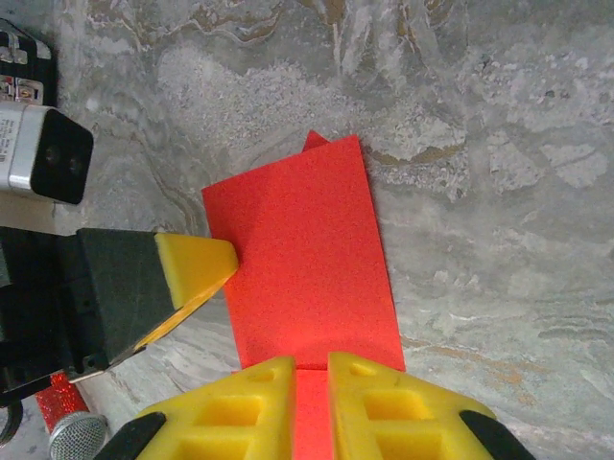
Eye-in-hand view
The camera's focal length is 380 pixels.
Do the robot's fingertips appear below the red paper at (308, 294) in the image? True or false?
true
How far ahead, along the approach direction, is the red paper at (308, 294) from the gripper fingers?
78 mm
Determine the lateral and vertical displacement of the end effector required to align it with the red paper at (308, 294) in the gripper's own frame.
left: 1 mm / down: 31 mm
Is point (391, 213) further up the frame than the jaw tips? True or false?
true
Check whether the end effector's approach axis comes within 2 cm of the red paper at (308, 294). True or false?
false
